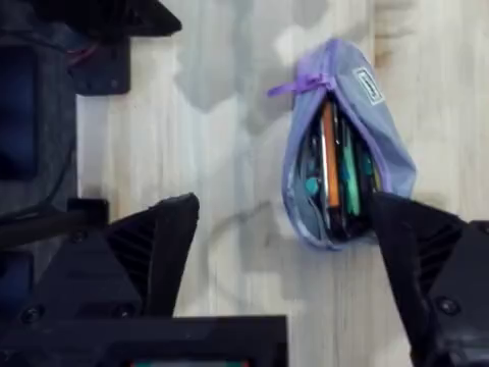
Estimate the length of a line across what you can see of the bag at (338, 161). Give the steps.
Physical size ≈ 20.2 cm
Edge pixels: (296, 65), (371, 236)
Size in pixels = √((371 − 296)² + (236 − 65)²) = 187 px
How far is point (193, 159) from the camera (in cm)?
44.3
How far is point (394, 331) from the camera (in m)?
0.416
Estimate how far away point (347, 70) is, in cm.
35.3
